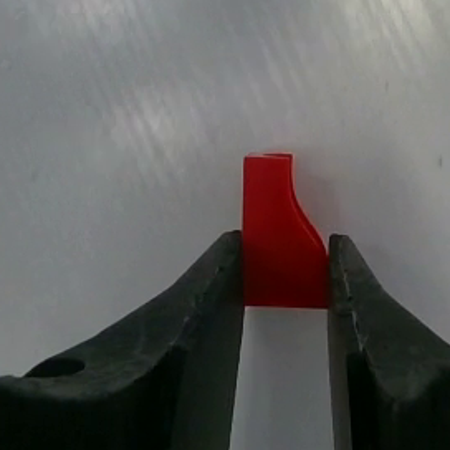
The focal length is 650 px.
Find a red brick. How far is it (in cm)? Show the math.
Position in the image: (282, 219)
Opposite edges: (285, 154), (285, 306)
Span in the image = 306 - 154 = 152 px
Actual span ≈ 3.4 cm
Depth = focal length · actual span / span in the image = 650 · 3.4 / 152 = 14.5 cm
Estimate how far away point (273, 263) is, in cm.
14.5
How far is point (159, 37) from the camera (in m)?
0.153
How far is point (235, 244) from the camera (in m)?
0.135
